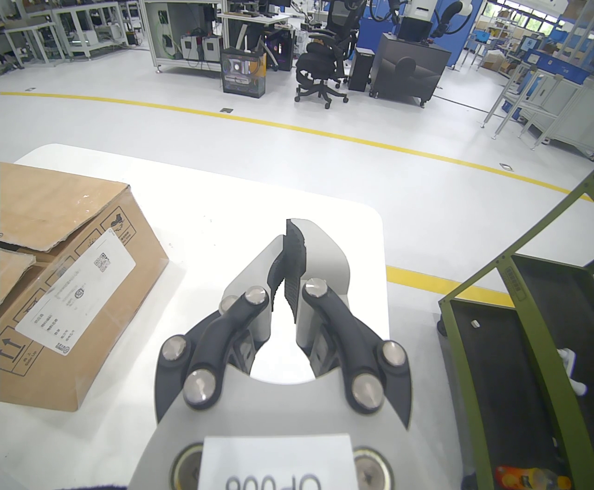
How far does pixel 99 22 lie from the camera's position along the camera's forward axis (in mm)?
3429

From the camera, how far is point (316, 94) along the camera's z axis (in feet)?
9.238

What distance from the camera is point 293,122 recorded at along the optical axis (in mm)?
2244

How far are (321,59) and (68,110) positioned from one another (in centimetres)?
269.8

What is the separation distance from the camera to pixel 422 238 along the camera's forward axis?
1.346 meters

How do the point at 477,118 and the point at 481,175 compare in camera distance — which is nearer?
the point at 481,175

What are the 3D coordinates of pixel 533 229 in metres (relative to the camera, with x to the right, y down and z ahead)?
(0.725, -0.009, 0.614)

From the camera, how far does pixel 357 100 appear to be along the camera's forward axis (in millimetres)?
2818

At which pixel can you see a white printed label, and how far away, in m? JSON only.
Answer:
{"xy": [77, 290], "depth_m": 0.234}

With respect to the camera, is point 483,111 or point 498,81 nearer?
point 483,111

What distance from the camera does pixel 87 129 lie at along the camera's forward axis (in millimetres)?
1862

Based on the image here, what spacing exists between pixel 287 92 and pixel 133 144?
1929 mm

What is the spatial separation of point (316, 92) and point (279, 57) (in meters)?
1.174

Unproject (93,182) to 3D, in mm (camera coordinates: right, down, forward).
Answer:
(-253, -65, 274)

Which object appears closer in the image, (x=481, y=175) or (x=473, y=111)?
(x=481, y=175)

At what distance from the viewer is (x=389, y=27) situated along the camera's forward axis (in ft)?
10.222

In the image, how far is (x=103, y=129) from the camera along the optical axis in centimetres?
188.1

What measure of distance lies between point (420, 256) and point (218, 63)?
10.712 ft
